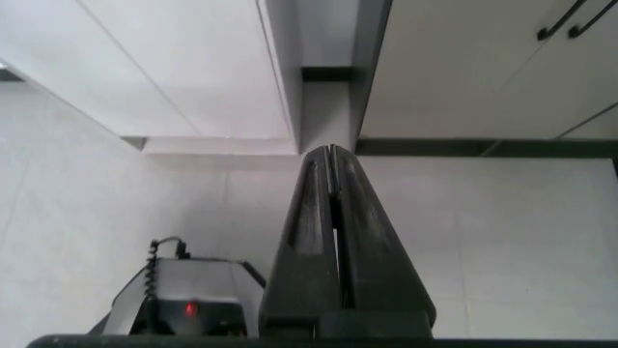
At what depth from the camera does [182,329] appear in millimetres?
832

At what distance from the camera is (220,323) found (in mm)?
873

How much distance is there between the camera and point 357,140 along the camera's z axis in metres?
1.313

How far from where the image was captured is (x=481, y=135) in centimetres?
123.1

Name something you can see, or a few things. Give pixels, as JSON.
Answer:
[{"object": "white cabinet", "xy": [174, 67]}]
